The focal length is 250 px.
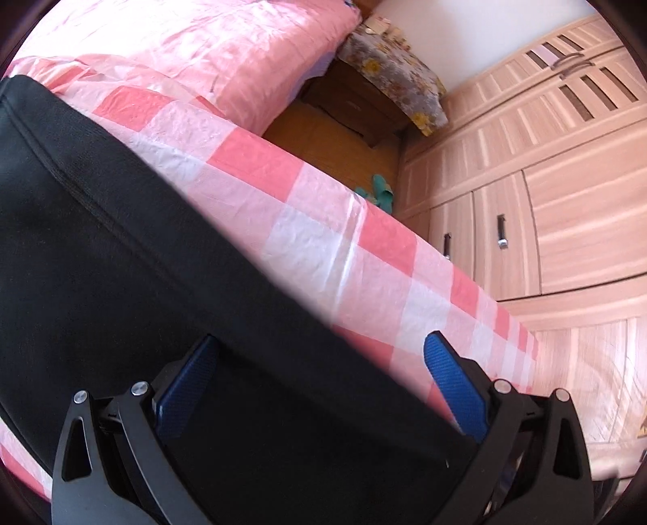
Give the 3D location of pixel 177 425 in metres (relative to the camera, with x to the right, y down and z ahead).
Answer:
(-0.050, 0.054, 0.062)

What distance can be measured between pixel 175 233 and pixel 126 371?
0.273 ft

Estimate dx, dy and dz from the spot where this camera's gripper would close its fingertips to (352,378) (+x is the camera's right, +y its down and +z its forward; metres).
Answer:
(0.019, 0.034, 0.012)

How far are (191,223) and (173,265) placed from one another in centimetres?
2.5

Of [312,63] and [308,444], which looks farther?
[312,63]

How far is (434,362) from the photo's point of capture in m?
0.099

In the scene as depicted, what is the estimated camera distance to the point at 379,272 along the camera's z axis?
18.3 centimetres

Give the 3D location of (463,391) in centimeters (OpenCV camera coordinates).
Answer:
(5.1, 4.5, 7.1)

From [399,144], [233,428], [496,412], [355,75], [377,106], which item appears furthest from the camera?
[399,144]

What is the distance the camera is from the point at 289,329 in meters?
0.133

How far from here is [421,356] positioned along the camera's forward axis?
19.1 centimetres

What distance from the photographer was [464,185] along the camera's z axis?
29.26 inches

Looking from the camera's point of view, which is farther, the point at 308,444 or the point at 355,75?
the point at 355,75

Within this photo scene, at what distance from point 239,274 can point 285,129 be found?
0.984 meters

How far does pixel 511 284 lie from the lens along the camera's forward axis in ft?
1.578

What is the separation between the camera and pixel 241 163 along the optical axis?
0.483 ft

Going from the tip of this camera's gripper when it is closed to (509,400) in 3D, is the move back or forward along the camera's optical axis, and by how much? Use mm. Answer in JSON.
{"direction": "back", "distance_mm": 76}

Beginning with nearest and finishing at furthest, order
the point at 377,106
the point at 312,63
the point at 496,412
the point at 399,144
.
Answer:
the point at 496,412 < the point at 312,63 < the point at 377,106 < the point at 399,144

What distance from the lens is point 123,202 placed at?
3.96 inches

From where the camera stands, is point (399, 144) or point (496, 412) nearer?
point (496, 412)

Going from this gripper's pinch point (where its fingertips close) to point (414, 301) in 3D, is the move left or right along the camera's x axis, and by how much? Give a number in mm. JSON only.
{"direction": "right", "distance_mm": 76}

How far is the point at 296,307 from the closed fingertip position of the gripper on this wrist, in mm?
20

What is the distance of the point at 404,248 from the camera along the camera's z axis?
0.199 meters

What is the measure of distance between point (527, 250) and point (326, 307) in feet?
1.949

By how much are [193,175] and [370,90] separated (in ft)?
3.416

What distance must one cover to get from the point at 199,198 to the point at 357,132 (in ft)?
3.870

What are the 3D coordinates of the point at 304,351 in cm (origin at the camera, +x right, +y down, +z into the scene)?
(-1.0, 4.7, 13.4)
